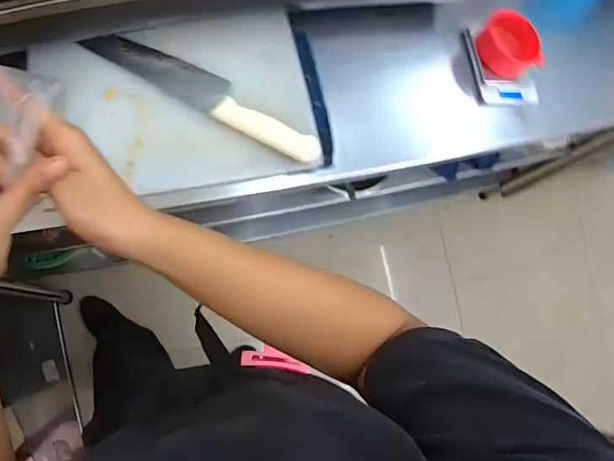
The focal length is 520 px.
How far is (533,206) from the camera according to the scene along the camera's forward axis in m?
1.762

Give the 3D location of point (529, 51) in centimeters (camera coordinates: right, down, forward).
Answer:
(33.6, -24.9, 68.7)

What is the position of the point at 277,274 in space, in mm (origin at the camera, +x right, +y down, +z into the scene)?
(-19, 29, 343)

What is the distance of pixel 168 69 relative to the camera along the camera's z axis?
23.62 inches

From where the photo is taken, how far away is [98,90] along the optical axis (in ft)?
1.889

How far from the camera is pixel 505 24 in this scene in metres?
0.674

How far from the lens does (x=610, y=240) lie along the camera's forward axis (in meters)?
1.734

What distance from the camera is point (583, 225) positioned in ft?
5.788

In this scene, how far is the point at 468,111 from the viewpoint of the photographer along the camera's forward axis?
1.250 meters

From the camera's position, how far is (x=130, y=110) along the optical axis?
1.905ft

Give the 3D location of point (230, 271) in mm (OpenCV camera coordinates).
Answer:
(-49, 27, 332)

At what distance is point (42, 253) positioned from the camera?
98.7 cm
